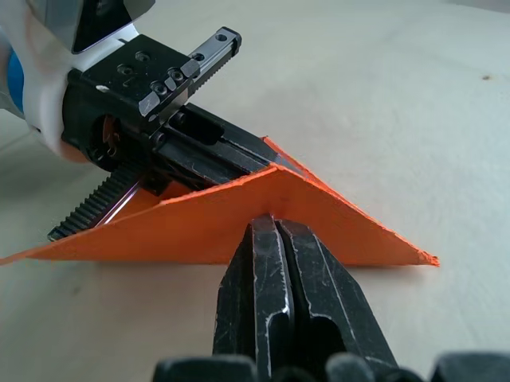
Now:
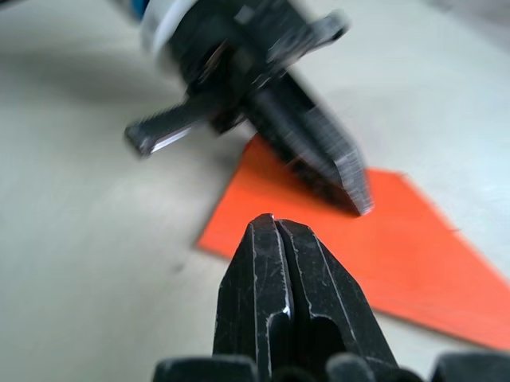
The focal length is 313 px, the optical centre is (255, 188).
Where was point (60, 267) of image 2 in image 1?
out of view
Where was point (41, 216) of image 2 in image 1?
out of view
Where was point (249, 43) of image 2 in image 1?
moved
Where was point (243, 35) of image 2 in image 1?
moved
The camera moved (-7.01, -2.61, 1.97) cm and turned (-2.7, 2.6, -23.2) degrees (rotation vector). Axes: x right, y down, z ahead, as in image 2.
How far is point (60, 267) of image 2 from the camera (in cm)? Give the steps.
Same point in image 1: out of view, so can't triangulate
Estimated depth ≈ 11.4 cm
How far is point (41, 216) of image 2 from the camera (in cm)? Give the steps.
Same point in image 1: out of view, so can't triangulate
Estimated depth ≈ 12.6 cm
